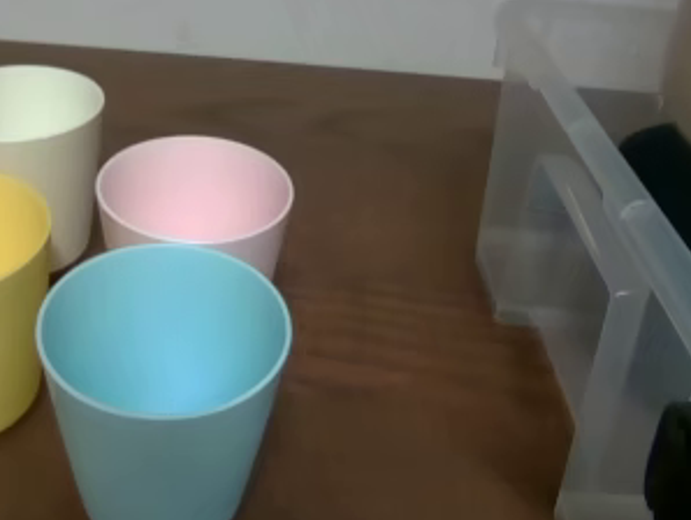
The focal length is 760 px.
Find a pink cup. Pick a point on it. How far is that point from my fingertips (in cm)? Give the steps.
Where the fingertips would meet: pixel (267, 447), depth ≈ 9.5 cm
Pink cup: pixel (188, 189), depth ≈ 33.5 cm
Ahead = object depth − fingertip depth = 33.5 − 9.5 = 24.0 cm
Right of the fingertips ≈ -3.7 cm
Down from the fingertips ≈ -3.0 cm
Straight-line distance = √(ahead² + right² + down²) = √(24.0² + (-3.7)² + (-3.0)²) = 24.5 cm
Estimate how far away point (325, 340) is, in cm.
34.8
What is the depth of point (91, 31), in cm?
60.5
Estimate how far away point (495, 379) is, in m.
0.337
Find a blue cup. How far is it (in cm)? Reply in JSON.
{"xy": [163, 319], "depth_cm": 27.2}
